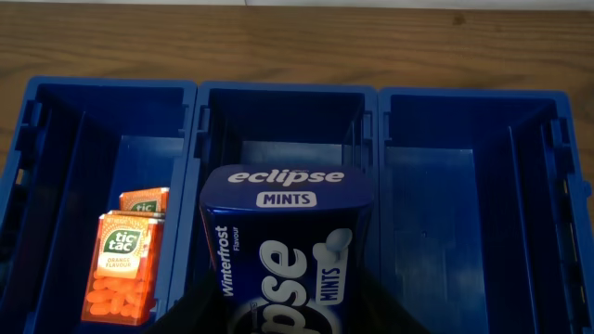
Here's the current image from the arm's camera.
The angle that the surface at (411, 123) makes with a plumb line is 4 deg.
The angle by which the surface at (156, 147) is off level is 1 deg.
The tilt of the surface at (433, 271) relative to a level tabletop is 2 deg.
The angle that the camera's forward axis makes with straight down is 14 deg.
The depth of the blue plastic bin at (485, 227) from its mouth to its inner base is 7.9 cm.
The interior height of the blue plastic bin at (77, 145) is 7.5 cm.
